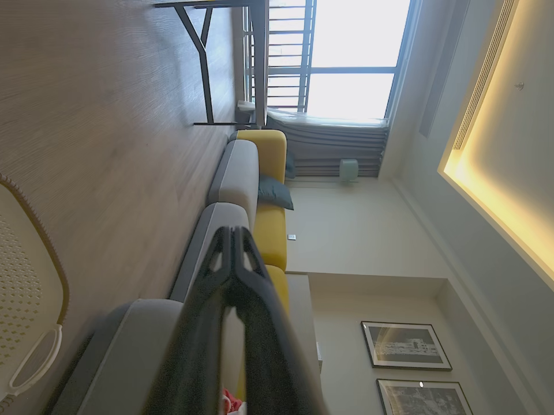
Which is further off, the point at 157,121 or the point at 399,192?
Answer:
I think the point at 399,192.
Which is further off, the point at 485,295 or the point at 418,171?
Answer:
I think the point at 418,171.
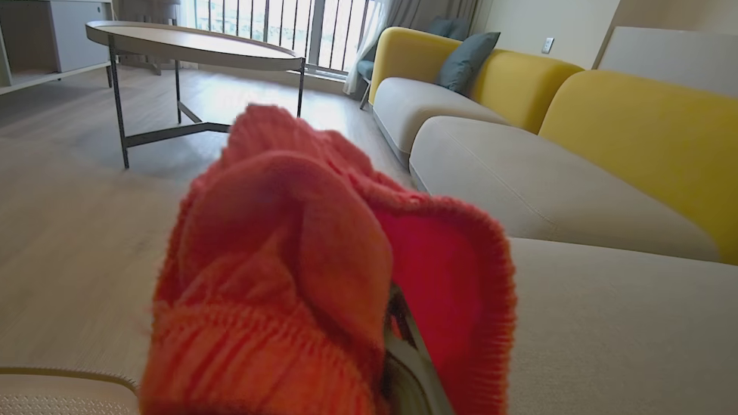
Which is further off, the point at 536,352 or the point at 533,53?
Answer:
I think the point at 533,53.
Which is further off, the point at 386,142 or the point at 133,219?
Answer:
I think the point at 386,142.
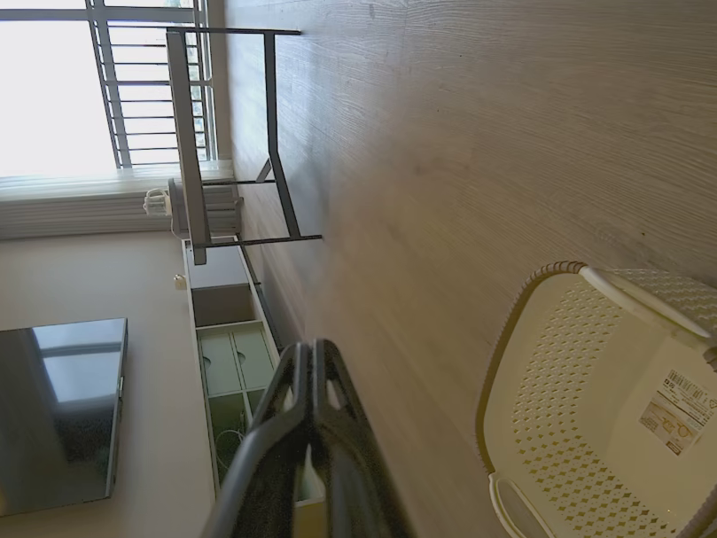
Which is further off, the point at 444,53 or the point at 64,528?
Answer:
I think the point at 64,528.
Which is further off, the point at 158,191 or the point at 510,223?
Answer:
I think the point at 158,191.
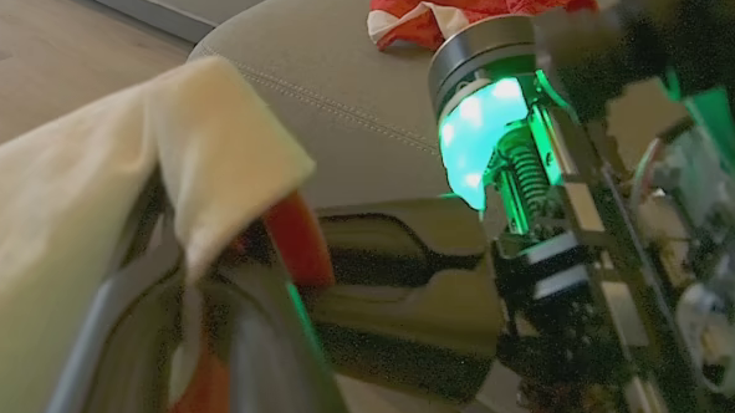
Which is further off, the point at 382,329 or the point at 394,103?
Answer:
I think the point at 394,103.
